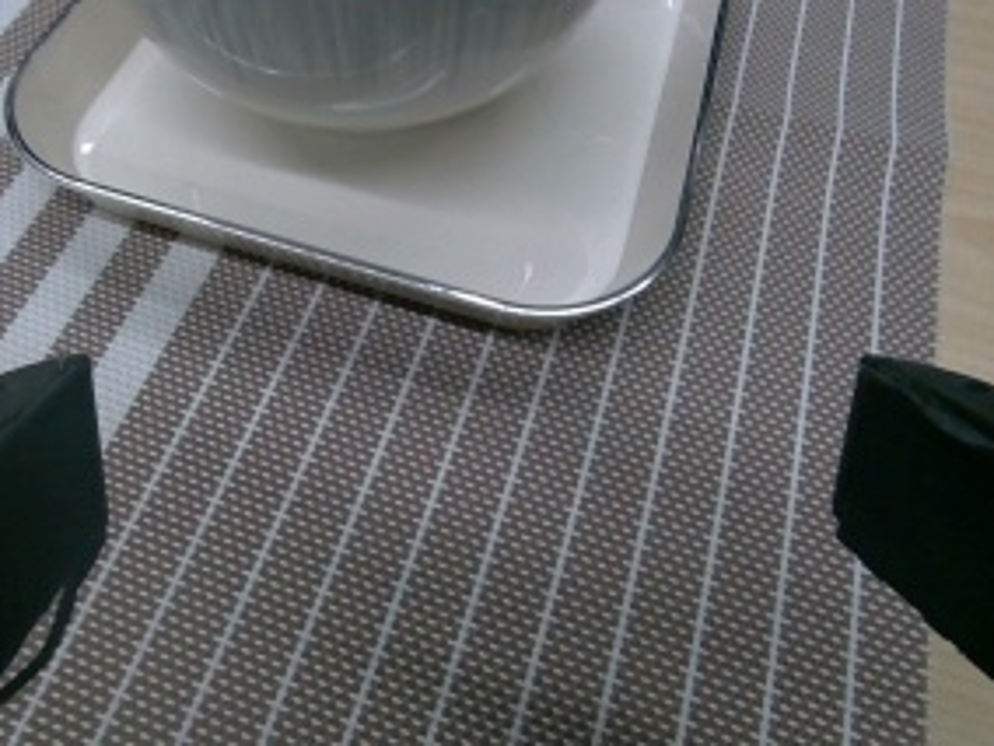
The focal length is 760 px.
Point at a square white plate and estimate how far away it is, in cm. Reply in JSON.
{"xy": [449, 204], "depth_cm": 17.5}
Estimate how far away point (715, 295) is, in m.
0.165
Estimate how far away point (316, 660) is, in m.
0.129
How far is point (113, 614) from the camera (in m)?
0.133
